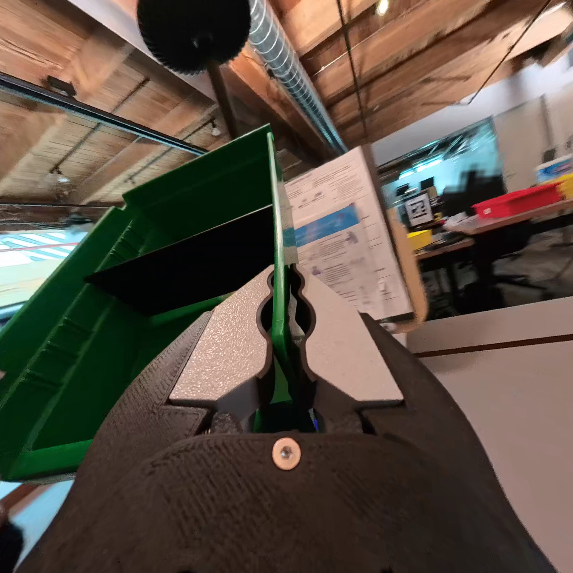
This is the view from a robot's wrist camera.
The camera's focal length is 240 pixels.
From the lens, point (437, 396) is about 0.2ft away.
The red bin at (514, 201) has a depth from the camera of 4.6ft.
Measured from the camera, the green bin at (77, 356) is 0.7ft away.
